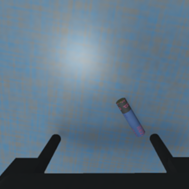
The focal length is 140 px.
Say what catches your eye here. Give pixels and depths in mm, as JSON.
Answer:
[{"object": "battery", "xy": [130, 117], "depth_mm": 140}]

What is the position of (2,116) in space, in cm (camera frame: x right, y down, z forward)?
(-10.2, 2.4, 16.8)

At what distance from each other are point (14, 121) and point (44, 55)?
8.3cm

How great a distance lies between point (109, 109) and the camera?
151mm

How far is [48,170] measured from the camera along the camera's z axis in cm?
18.6

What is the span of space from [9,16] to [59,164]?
0.166 metres

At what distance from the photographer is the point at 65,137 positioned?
6.61 inches

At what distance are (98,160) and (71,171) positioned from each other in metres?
0.038

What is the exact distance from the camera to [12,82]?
6.06 inches

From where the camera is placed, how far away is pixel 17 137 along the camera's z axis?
0.573 feet

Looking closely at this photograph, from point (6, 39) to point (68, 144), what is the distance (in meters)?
0.125

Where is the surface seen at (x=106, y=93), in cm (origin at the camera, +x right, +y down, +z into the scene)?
(1.2, -0.1, 14.6)

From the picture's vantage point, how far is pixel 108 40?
0.131 meters

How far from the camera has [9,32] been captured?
139mm

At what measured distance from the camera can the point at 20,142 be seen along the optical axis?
17.7cm
